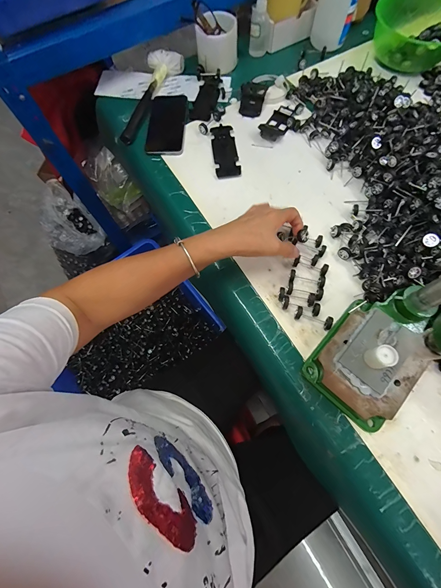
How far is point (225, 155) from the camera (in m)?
0.52
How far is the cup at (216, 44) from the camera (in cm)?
57.9
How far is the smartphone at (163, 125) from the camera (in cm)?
54.8
